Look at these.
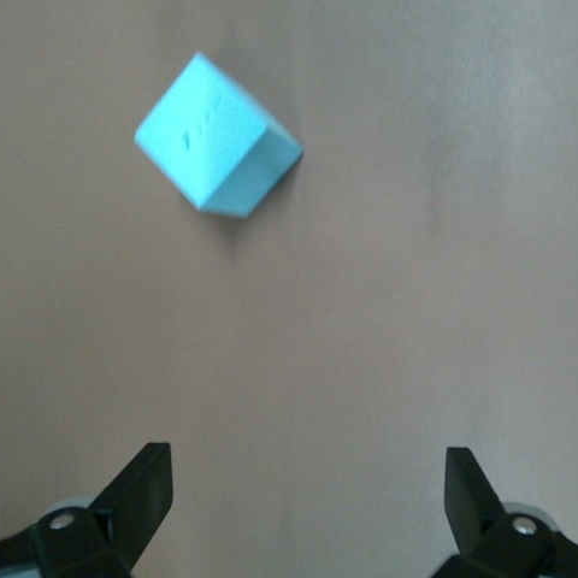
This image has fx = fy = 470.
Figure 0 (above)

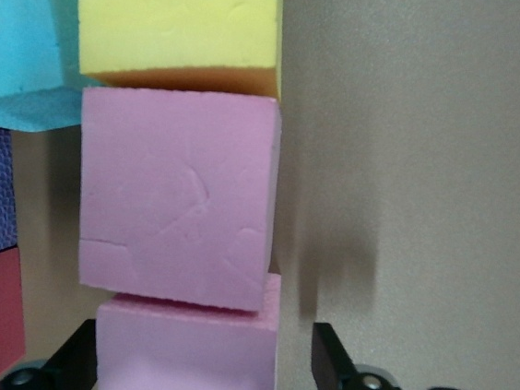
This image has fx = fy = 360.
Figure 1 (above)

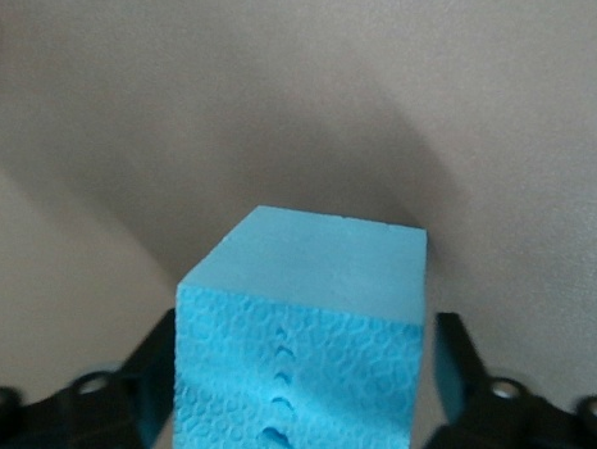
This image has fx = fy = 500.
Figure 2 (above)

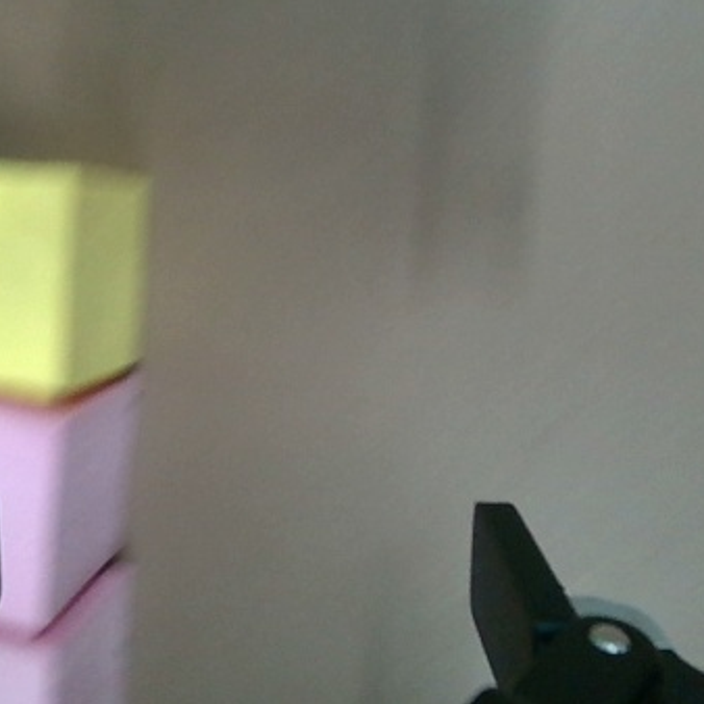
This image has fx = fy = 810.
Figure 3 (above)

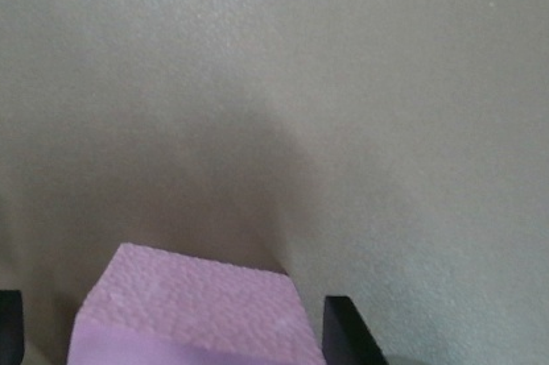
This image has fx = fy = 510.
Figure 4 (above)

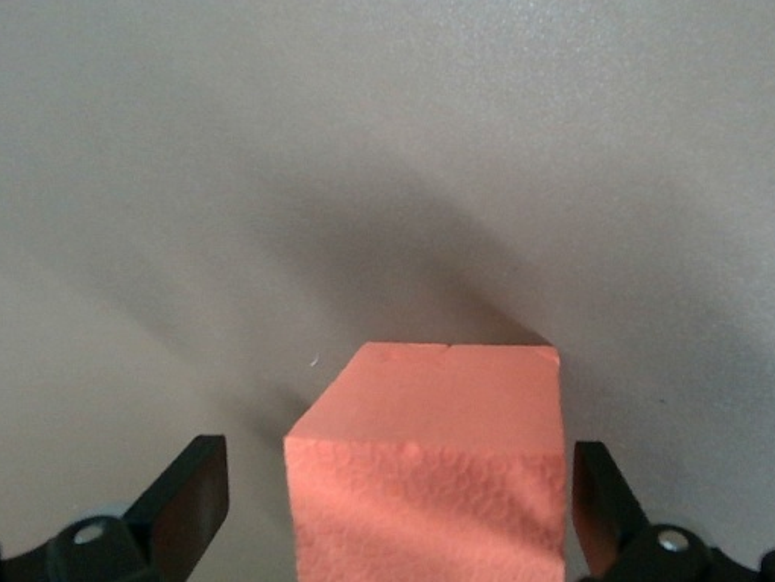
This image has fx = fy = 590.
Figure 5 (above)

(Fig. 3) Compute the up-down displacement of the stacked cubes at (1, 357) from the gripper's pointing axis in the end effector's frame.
2.3 centimetres up

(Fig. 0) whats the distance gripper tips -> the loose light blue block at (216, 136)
18.0 centimetres

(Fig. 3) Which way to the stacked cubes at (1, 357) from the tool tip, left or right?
left

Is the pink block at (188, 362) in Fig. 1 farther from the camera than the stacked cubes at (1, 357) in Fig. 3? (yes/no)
no

